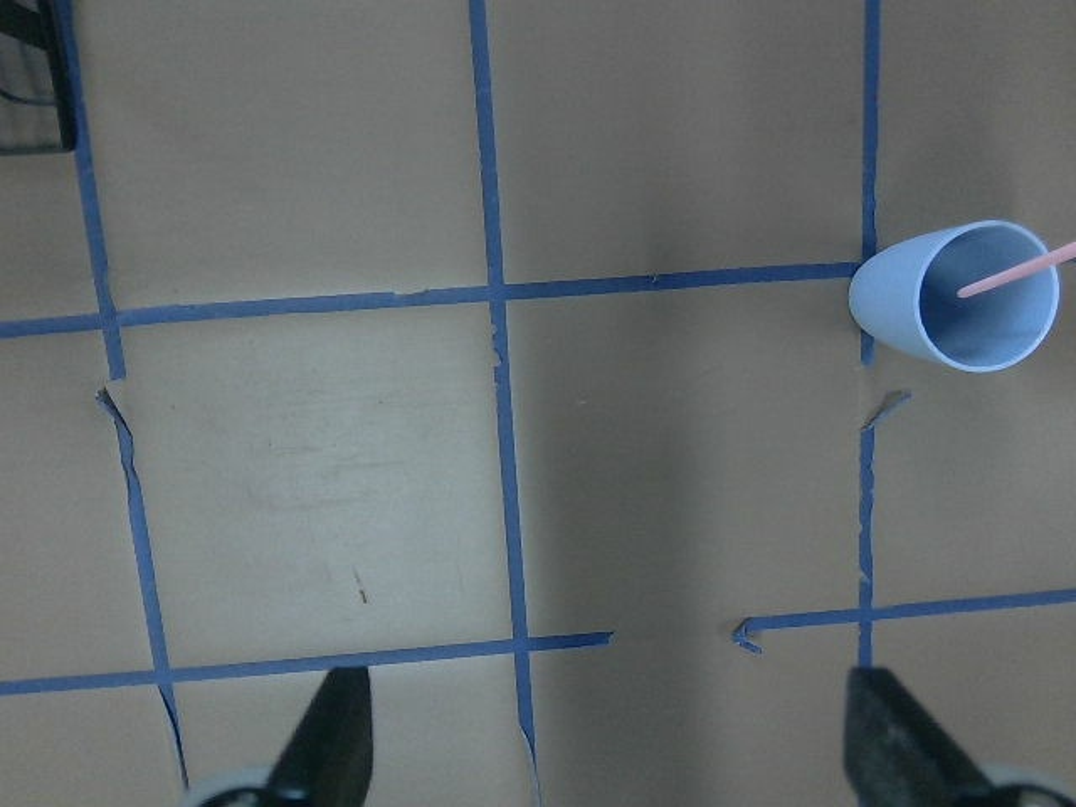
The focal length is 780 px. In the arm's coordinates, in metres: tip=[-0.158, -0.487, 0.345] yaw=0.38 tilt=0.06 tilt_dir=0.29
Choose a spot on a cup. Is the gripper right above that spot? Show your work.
Cup: pixel (905, 303)
Spot straight below the gripper: (533, 431)
Gap right in the picture ≈ 0.195 m
Gap up in the picture ≈ 0.077 m
Picture right, in the arm's axes = (cos(yaw), sin(yaw)) = (cos(0.38), sin(0.38)) = (0.929, 0.371)
Picture up, in the arm's axes = (-sin(yaw), cos(yaw)) = (-0.371, 0.929)
Move = gap right · picture right + gap up · picture up = 0.195 · (0.929, 0.371) + 0.077 · (-0.371, 0.929) = (0.153, 0.144) m
Goal = tip + move = (-0.158, -0.487) + (0.153, 0.144) = (-0.005, -0.343) m
Distance to move = √(0.153² + 0.144²) = 0.210 m
Lined up (within 0.02 m)? 0.210 ≥ 0.02, so no
